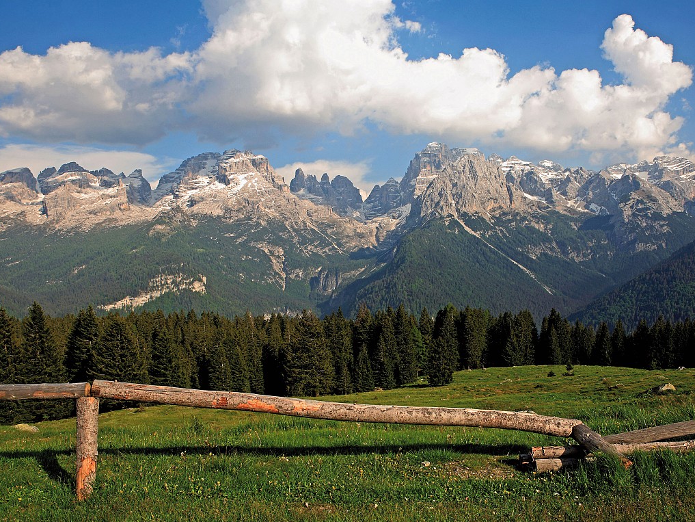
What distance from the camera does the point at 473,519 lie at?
783 centimetres

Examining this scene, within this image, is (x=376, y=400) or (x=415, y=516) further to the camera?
(x=376, y=400)

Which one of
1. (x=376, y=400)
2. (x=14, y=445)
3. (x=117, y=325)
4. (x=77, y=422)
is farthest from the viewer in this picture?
(x=117, y=325)

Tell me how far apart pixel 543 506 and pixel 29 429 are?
3175cm

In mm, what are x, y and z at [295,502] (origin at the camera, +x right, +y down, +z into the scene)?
(-994, 4704, 8852)

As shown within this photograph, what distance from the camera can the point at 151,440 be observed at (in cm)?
1431

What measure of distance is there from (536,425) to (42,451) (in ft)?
43.5

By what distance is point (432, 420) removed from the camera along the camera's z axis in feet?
35.5

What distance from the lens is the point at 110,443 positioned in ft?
45.5

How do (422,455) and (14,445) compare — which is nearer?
(422,455)

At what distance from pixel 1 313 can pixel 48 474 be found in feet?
194

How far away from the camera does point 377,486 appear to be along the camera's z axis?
9355mm

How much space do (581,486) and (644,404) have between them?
1403 cm

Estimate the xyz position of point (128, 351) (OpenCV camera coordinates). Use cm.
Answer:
(-3309, 1372, 7037)

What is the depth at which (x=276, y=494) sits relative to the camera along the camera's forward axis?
30.1 ft

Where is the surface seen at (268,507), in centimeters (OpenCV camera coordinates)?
(-146, 462, 856)

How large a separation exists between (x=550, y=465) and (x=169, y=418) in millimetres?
39200

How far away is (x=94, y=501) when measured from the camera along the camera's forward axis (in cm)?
919

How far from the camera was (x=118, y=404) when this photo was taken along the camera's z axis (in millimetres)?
70437

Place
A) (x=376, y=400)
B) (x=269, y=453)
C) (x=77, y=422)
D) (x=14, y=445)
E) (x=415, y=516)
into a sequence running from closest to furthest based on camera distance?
(x=415, y=516) < (x=77, y=422) < (x=269, y=453) < (x=14, y=445) < (x=376, y=400)

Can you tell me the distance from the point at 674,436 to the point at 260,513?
360 inches

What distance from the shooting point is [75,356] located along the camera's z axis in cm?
7191

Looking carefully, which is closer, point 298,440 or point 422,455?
point 422,455
